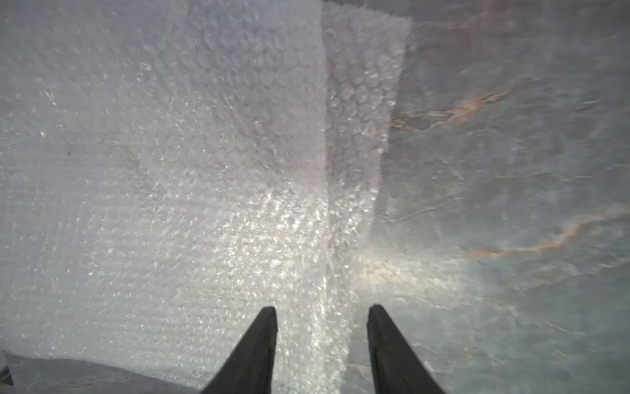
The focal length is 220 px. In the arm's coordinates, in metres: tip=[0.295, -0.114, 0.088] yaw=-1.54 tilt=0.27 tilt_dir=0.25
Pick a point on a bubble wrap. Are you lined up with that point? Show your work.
Bubble wrap: pixel (174, 177)
Spot straight below the gripper: (322, 242)
Gap right in the picture ~ -0.112 m
Gap up in the picture ~ 0.047 m
Picture right, in the arm's axes = (cos(yaw), sin(yaw)) = (cos(-1.54), sin(-1.54)) = (0.031, -1.000)
Picture up, in the arm's axes = (-sin(yaw), cos(yaw)) = (1.000, 0.031)
Move = gap right * picture right + gap up * picture up = -0.112 * (0.031, -1.000) + 0.047 * (1.000, 0.031) = (0.044, 0.113) m
Target = tip + move = (0.295, -0.114) + (0.044, 0.113) = (0.339, -0.001) m
Length of the move = sqrt(0.044**2 + 0.113**2) = 0.121 m
Lined up (within 0.02 m)? 0.121 >= 0.02, so no
